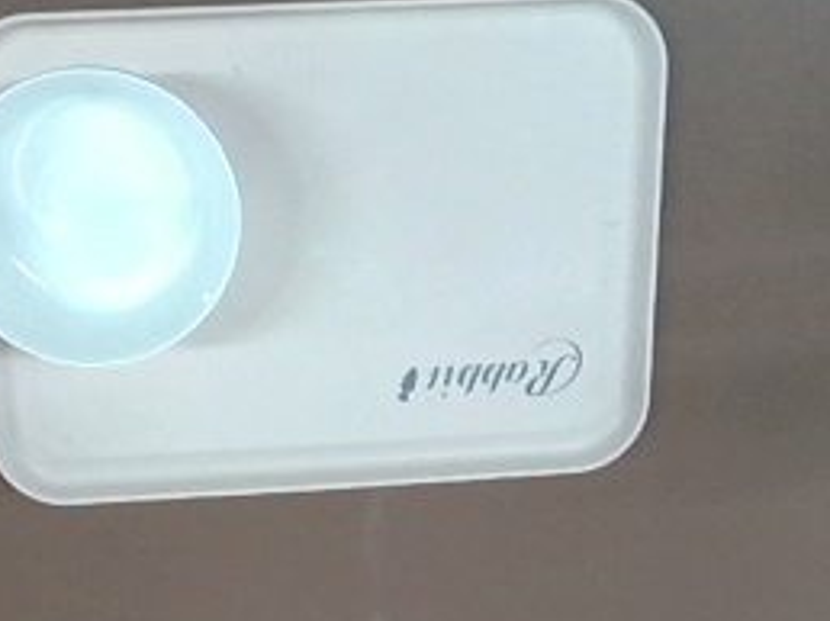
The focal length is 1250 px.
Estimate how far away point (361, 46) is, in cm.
53.4
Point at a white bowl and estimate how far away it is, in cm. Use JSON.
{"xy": [88, 213], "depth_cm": 53.0}
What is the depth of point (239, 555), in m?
0.598
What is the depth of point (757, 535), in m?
0.613
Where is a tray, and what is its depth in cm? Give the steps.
Pixel: (432, 313)
Edges: (306, 4), (325, 486)
Size in the image = √((325 − 306)² + (486 − 4)²) = 482 px
Real size ≈ 22.0 cm
Depth = focal length × real size ÷ size in the image = 1250 × 22.0 ÷ 482 = 57.1 cm
